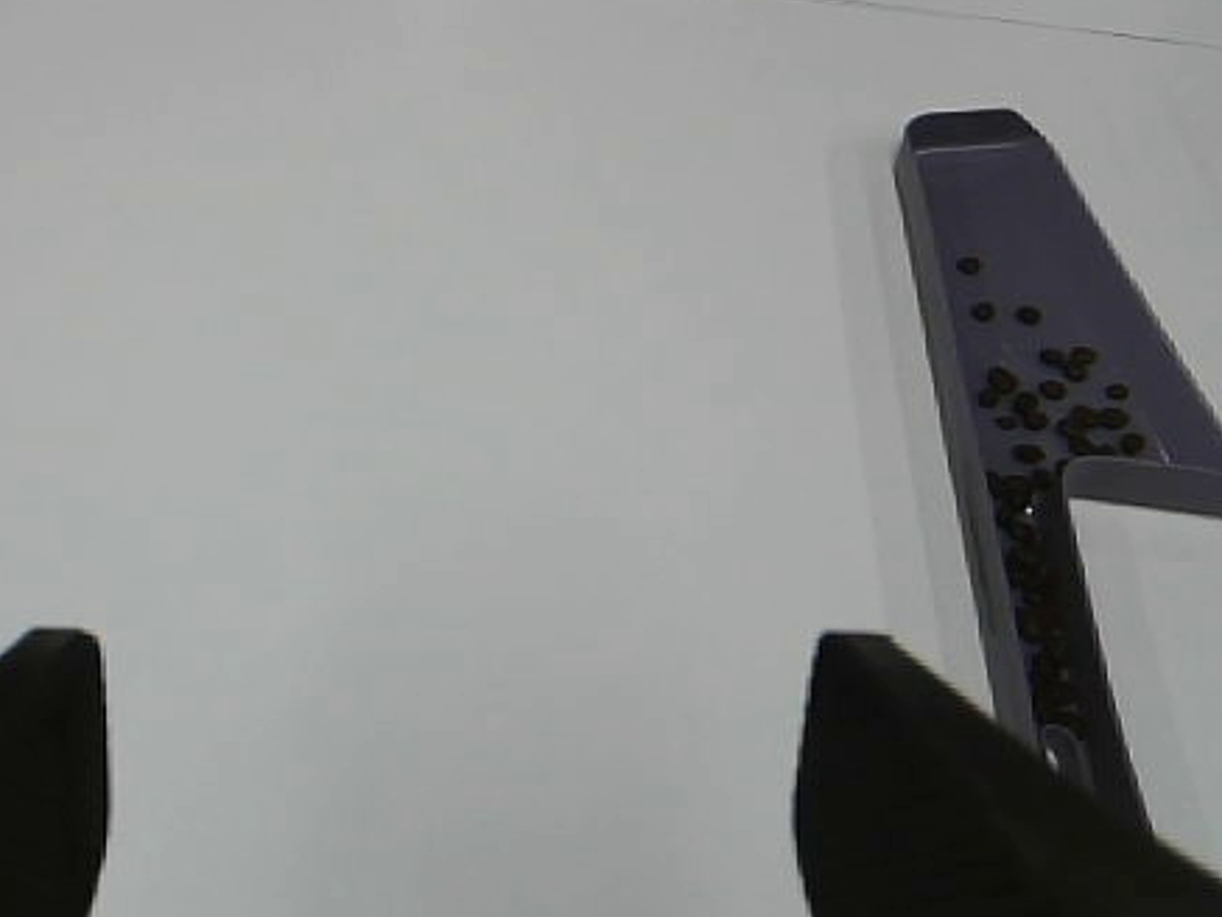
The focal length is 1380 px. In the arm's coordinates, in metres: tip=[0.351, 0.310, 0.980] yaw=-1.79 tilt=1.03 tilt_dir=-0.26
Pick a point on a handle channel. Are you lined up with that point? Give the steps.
Handle channel: pixel (1038, 580)
Where the gripper would land if lowered straight down: below the image
Error right in the image ≈ 0.201 m
Error up in the image ≈ 0.163 m
Image right, in the arm's axes = (cos(yaw), sin(yaw)) = (cos(-1.79), sin(-1.79)) = (-0.217, -0.976)
Image up, in the arm's axes = (-sin(yaw), cos(yaw)) = (0.976, -0.217)
Move = error right × image right + error up × image up = 0.201 × (-0.217, -0.976) + 0.163 × (0.976, -0.217) = (0.115, -0.232) m
New position = tip + move = (0.351, 0.310) + (0.115, -0.232) = (0.466, 0.078) m
Distance to move = √(0.115² + (-0.232)²) = 0.259 m
Lined up (within 0.02 m)? 0.259 ≥ 0.02, so no
